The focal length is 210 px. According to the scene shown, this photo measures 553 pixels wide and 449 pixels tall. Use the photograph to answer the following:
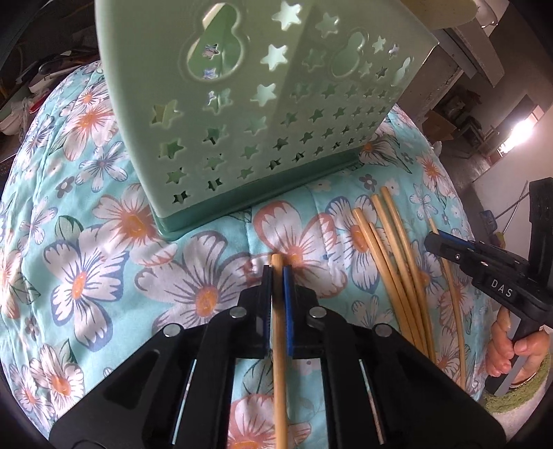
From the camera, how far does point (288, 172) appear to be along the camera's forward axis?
13.9cm

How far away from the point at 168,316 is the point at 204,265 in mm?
37

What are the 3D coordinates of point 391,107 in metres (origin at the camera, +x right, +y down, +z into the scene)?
(0.093, -0.092, 0.139)

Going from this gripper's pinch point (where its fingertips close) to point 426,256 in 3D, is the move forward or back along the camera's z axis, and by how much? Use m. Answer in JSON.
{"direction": "forward", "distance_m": 0.031}

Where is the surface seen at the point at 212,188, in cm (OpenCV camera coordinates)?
(-3.5, -1.6, 10.8)

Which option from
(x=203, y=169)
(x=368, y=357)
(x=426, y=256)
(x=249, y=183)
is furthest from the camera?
(x=426, y=256)

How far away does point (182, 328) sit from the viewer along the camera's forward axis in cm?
6.8

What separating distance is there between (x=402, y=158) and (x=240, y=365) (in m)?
0.25

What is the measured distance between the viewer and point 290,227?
0.14 meters

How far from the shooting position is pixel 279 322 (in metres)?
0.11

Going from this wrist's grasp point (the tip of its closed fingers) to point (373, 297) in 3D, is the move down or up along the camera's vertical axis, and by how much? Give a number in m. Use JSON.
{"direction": "down", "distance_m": 0.021}

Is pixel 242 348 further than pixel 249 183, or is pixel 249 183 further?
pixel 249 183

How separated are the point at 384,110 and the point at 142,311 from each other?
217mm

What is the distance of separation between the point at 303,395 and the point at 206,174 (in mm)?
137

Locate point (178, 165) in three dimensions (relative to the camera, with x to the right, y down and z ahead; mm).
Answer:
(-41, -22, 79)

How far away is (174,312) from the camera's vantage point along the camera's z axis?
0.10 m

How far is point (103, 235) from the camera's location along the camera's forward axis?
3.87 inches

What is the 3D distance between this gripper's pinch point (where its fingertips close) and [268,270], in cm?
1.9

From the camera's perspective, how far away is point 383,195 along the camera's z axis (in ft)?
0.56

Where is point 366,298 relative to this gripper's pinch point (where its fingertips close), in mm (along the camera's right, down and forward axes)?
(62, 20, 1)

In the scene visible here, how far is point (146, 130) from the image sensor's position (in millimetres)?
55

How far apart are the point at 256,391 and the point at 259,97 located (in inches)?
5.74

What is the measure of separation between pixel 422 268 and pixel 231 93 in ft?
0.63

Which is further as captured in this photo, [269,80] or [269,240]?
[269,240]

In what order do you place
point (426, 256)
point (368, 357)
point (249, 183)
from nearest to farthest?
point (368, 357) < point (249, 183) < point (426, 256)

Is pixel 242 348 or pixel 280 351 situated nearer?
pixel 242 348

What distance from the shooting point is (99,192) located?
0.11m
